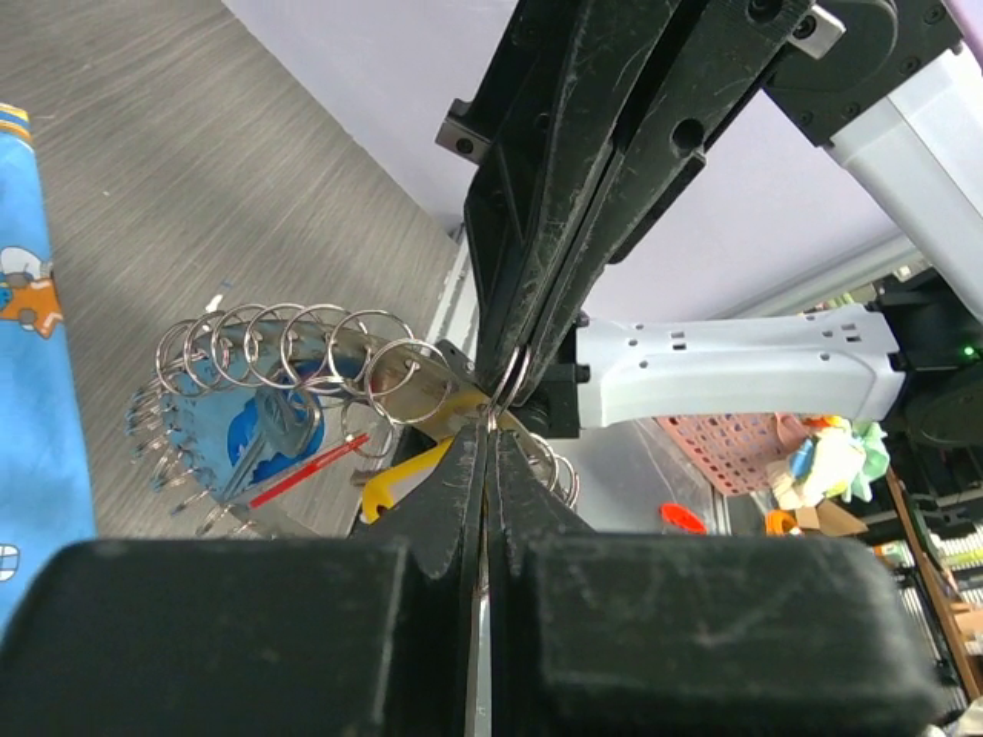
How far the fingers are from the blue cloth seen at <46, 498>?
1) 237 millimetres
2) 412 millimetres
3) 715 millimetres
1

